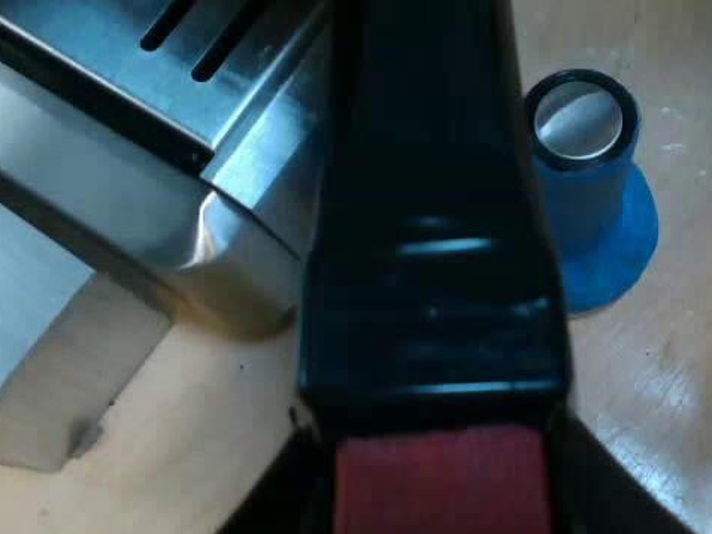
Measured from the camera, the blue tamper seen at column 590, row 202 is 19.8 centimetres away.
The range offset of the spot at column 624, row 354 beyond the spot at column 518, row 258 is 15.0 centimetres.
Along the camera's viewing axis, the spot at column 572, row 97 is 18.7 centimetres out.
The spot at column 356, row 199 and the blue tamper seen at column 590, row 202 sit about 11.9 centimetres from each other.
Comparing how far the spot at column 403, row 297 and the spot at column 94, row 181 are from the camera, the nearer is the spot at column 403, row 297.
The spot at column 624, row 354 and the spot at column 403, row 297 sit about 16.7 centimetres from each other.
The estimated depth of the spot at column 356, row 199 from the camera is 9.2 centimetres.
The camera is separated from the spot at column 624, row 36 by 26.5 centimetres.
